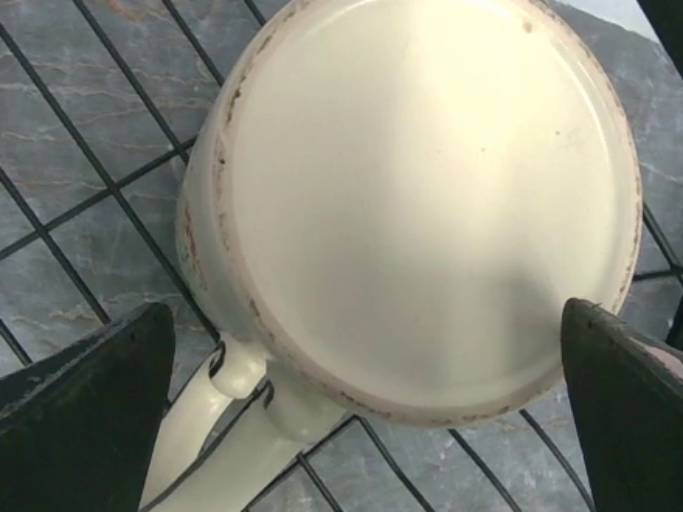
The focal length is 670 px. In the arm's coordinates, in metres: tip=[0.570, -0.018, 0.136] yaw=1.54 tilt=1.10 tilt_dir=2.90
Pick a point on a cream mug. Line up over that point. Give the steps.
Cream mug: pixel (410, 190)
Going straight down, the gripper lands at: (365, 318)
Error right in the image ≈ 0.003 m
Error up in the image ≈ 0.025 m
Image right, in the arm's axes = (cos(yaw), sin(yaw)) = (cos(1.54), sin(1.54)) = (0.031, 1.000)
Image up, in the arm's axes = (-sin(yaw), cos(yaw)) = (-1.000, 0.031)
Move = error right · image right + error up · image up = 0.003 · (0.031, 1.000) + 0.025 · (-1.000, 0.031) = (-0.025, 0.004) m
Goal = tip + move = (0.570, -0.018) + (-0.025, 0.004) = (0.545, -0.014) m
Distance to move = √((-0.025)² + 0.004²) = 0.025 m
Lined up before moving (within 0.02 m)? 0.025 ≥ 0.02, so no
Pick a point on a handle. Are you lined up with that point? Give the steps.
Handle: pixel (201, 492)
Going straight down, the gripper lands at: (365, 318)
Error right in the image ≈ -0.031 m
Error up in the image ≈ -0.040 m
Image right, in the arm's axes = (cos(yaw), sin(yaw)) = (cos(1.54), sin(1.54)) = (0.031, 1.000)
Image up, in the arm's axes = (-sin(yaw), cos(yaw)) = (-1.000, 0.031)
Move = error right · image right + error up · image up = -0.031 · (0.031, 1.000) + (-0.040) · (-1.000, 0.031) = (0.039, -0.032) m
Goal = tip + move = (0.570, -0.018) + (0.039, -0.032) = (0.609, -0.050) m
Distance to move = √(0.039² + (-0.032)²) = 0.050 m
Lined up (within 0.02 m)? 0.050 ≥ 0.02, so no
